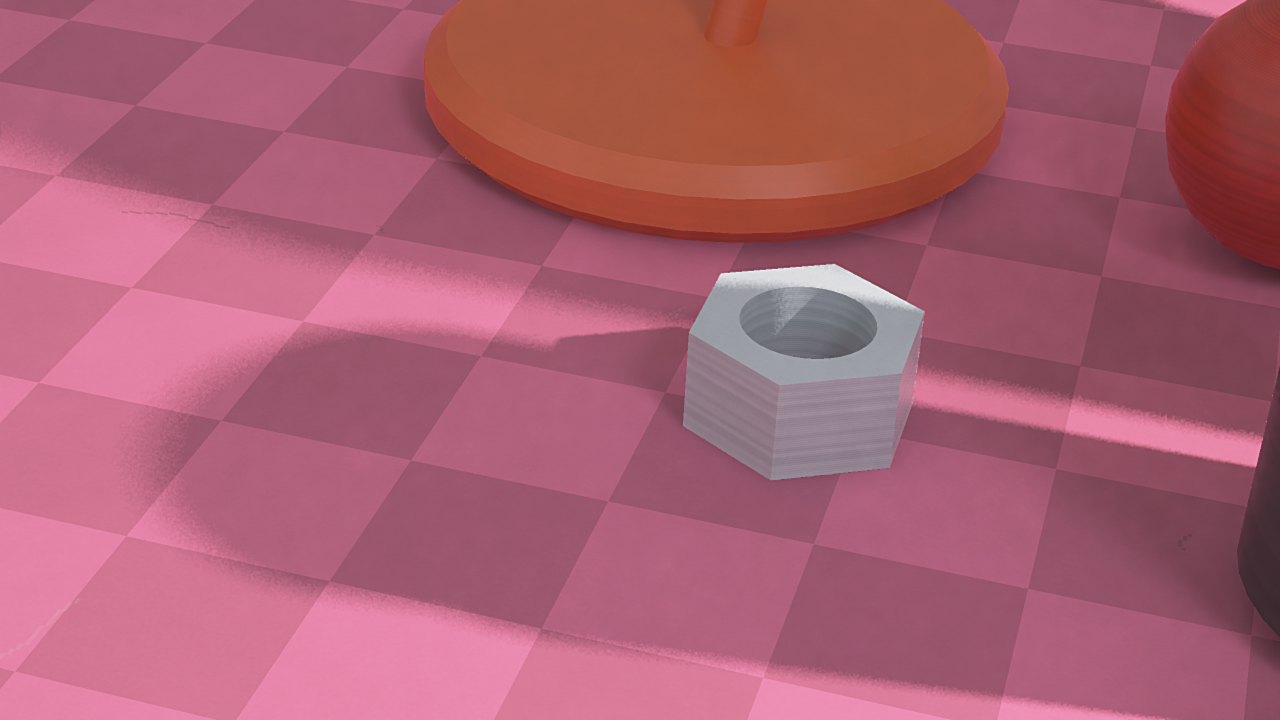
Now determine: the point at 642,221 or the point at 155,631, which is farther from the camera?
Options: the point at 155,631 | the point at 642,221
the point at 642,221
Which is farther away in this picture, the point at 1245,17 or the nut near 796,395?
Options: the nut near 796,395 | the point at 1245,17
the point at 1245,17
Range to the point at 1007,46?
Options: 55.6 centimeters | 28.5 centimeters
55.6 centimeters
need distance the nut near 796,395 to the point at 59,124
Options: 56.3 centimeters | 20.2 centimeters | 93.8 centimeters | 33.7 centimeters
20.2 centimeters
